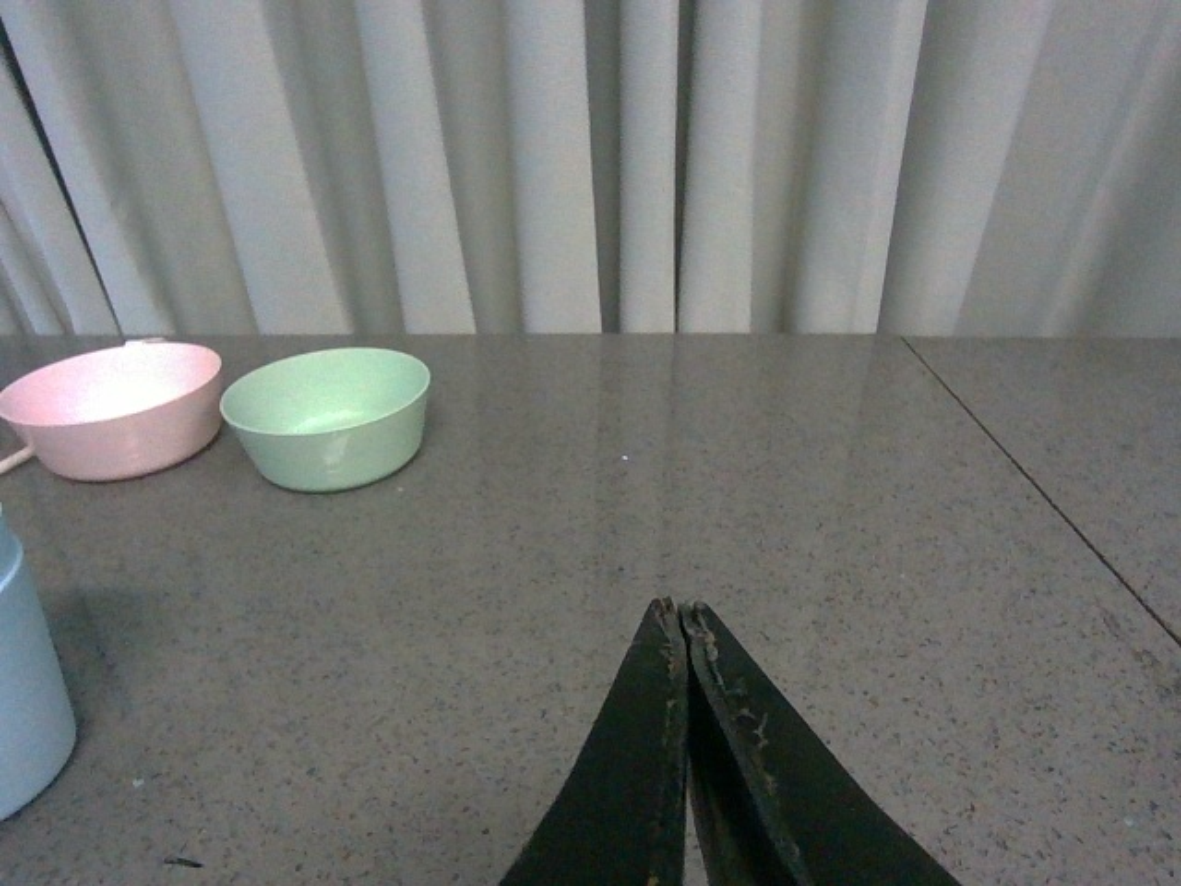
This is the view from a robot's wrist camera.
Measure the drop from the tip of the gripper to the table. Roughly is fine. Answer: about 16 centimeters
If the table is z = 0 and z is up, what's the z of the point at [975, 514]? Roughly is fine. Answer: about 0 centimeters
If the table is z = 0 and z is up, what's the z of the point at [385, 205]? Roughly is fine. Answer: about 11 centimeters
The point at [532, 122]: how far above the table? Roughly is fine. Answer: about 17 centimeters
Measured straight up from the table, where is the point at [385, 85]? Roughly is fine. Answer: about 20 centimeters
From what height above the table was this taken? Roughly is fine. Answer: about 23 centimeters
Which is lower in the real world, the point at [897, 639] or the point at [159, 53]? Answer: the point at [897, 639]
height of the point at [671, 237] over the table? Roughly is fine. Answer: about 8 centimeters
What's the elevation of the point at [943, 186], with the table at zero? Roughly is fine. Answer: about 12 centimeters
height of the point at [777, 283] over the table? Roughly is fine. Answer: about 4 centimeters
